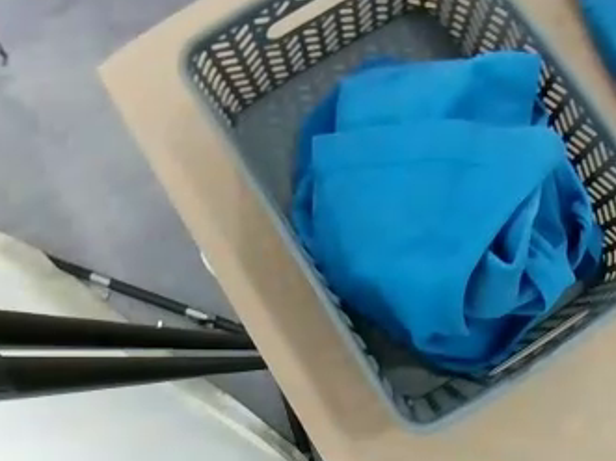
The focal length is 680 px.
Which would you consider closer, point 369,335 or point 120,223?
point 369,335

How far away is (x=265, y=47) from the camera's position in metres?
0.502

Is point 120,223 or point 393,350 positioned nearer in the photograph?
point 393,350

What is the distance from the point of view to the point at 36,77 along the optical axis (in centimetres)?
159.9

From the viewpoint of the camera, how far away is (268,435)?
134.3cm

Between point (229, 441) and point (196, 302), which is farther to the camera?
point (196, 302)

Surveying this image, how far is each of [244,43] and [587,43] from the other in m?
0.302

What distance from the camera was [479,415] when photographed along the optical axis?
0.508m

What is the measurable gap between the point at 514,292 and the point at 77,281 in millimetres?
1288

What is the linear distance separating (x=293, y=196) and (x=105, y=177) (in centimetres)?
109.6

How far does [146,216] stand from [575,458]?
119.2 cm

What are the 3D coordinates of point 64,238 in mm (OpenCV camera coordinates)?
(-572, 12, 1524)

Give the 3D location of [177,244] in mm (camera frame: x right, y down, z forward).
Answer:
(-290, 29, 1493)

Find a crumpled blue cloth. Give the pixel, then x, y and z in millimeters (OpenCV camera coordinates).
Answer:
(441, 209), at (76, -13, 382)

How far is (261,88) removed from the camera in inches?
21.82

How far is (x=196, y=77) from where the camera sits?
0.463m

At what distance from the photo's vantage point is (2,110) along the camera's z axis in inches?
62.79

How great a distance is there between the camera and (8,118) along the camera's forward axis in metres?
1.589
